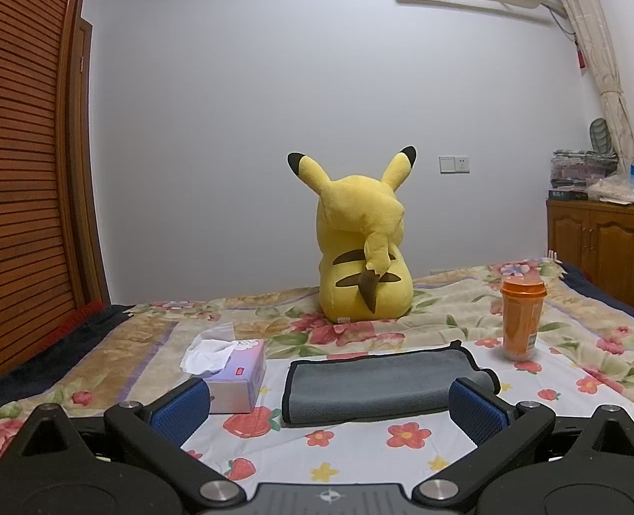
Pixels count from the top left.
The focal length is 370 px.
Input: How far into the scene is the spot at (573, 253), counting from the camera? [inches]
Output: 64.1
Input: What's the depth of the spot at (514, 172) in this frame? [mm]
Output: 1819
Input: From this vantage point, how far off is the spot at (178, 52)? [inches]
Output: 66.7
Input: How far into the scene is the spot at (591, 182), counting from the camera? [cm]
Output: 147.4
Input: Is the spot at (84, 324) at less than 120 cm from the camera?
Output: yes
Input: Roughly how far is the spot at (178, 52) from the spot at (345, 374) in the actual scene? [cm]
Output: 190.8
